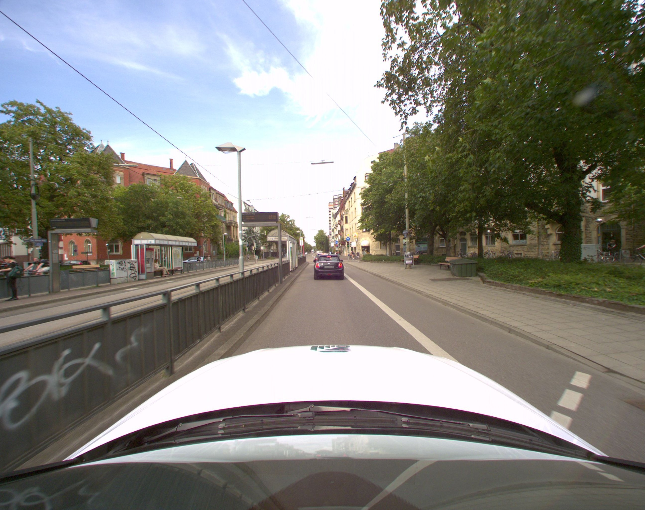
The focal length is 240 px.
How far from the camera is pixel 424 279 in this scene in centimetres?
1160

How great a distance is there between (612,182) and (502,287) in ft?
12.7

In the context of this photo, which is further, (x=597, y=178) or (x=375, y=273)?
(x=375, y=273)

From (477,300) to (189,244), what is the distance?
64.4ft

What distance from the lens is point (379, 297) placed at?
828cm

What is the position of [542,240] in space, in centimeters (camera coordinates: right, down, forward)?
(2527, -156, 2832)

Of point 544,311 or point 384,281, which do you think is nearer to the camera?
point 544,311

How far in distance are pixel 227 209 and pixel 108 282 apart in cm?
5418

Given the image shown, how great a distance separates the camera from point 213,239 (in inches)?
1789

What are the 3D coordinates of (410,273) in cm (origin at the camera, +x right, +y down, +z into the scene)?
(511, 118, 1482)

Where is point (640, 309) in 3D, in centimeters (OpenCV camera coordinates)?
(611, 108, 470)

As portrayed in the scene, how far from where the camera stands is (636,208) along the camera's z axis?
18.8ft

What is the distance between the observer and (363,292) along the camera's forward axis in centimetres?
906

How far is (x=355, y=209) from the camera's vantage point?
52911 mm

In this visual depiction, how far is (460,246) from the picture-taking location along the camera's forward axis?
37.6 metres

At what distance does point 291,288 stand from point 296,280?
2.83m

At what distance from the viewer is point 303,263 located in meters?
29.2

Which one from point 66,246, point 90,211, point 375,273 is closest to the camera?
point 375,273

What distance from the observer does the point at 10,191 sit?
61.9 feet

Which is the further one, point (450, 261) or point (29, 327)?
point (450, 261)

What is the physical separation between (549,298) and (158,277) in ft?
69.8

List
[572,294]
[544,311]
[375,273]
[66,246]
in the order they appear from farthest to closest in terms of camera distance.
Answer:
[66,246], [375,273], [572,294], [544,311]

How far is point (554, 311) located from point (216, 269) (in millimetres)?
25867
